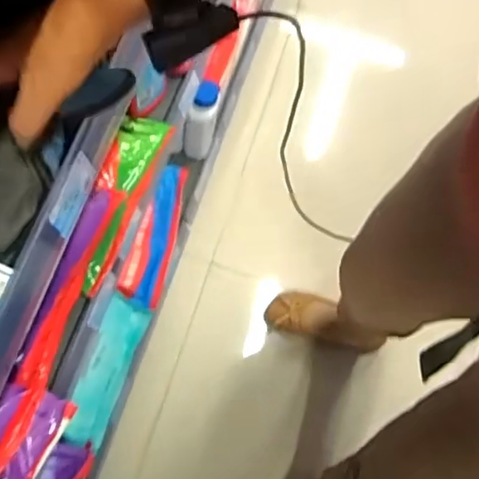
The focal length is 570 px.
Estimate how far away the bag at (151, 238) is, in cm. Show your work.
Edges: (182, 167), (135, 301)
Real span ~ 28.4 cm
Span in pixels = sqrt((182 - 135)**2 + (301 - 167)**2) = 142 px
Distance = focal length * real span / span in pixels = 570 * 28.4 / 142 = 114.0 cm
